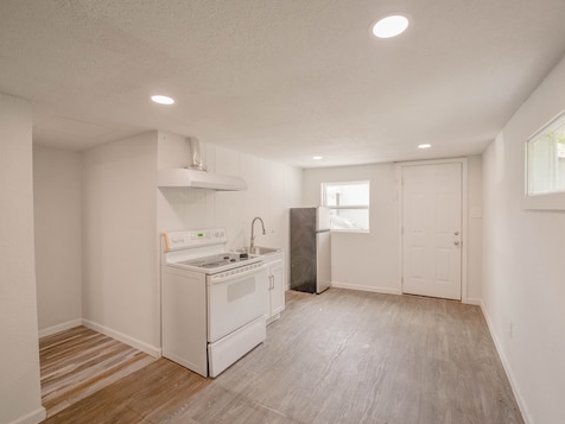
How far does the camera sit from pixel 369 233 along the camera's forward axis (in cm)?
471

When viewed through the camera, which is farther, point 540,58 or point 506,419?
point 506,419

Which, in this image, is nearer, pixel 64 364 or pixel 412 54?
pixel 412 54

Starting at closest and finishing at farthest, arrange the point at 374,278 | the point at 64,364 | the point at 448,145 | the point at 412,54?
the point at 412,54
the point at 64,364
the point at 448,145
the point at 374,278

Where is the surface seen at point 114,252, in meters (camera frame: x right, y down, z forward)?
(-2.01, 0.49, 3.18)

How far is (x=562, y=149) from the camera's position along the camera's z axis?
1.35m

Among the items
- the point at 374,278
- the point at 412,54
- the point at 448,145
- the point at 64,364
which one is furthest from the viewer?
the point at 374,278

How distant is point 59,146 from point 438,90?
416 cm

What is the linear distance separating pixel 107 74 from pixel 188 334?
7.27 ft

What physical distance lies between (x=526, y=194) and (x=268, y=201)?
10.9 ft

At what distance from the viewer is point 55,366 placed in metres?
2.62

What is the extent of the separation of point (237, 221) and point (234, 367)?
192cm

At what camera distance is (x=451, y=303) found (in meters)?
3.96

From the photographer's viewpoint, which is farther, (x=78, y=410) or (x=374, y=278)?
(x=374, y=278)

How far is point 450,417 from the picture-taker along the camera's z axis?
71.0 inches

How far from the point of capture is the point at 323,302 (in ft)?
13.7

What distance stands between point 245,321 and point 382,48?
8.66 feet

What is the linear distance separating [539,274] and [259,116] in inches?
92.4

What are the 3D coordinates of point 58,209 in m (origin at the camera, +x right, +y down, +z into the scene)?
(-2.86, -0.02, 3.43)

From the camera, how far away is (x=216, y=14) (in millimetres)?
1089

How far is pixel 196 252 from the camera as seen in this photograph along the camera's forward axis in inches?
123

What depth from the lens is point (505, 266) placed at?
243cm

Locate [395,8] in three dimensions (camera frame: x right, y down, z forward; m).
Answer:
(0.45, -0.80, 1.02)
